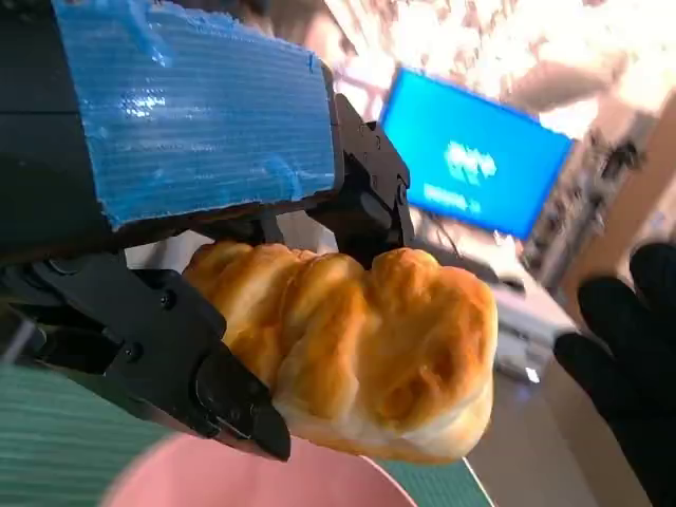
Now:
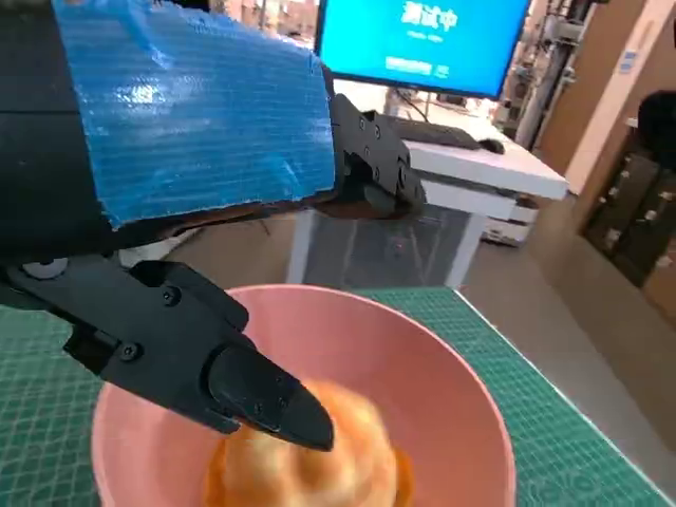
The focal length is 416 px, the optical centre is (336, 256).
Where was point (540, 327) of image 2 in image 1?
[543, 480]
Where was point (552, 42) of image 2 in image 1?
[585, 194]
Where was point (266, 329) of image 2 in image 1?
[254, 460]
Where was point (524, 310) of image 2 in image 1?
[528, 455]
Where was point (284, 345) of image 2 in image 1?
[267, 479]
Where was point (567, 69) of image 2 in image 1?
[599, 221]
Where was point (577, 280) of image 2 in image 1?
[589, 434]
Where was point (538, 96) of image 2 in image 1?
[567, 241]
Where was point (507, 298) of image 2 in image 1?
[511, 438]
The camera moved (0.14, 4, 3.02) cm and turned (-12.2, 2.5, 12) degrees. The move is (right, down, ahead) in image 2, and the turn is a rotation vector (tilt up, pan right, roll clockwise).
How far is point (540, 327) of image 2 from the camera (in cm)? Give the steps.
Same point in image 1: (543, 480)
Lens distortion: small
Corrected for the turn = (543, 480) rotated by (12.2, -2.5, -12) degrees = (536, 333)
Shift in y = 333 - 327 = 6 px, too small to triangulate
Depth by eye ≈ 187.4 cm
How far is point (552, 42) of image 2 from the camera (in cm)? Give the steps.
Same point in image 1: (585, 194)
Lens distortion: small
Corrected for the turn = (585, 194) rotated by (12.2, -2.5, -12) degrees = (549, 50)
Shift in y = 50 - 42 = 8 px, too small to triangulate
Depth by eye ≈ 230.8 cm
